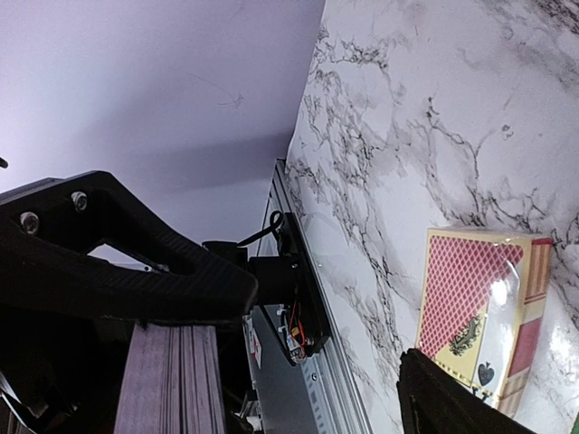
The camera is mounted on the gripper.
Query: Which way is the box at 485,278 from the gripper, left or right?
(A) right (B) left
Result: (A)
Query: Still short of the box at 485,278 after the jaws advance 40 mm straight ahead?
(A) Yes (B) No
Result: (B)
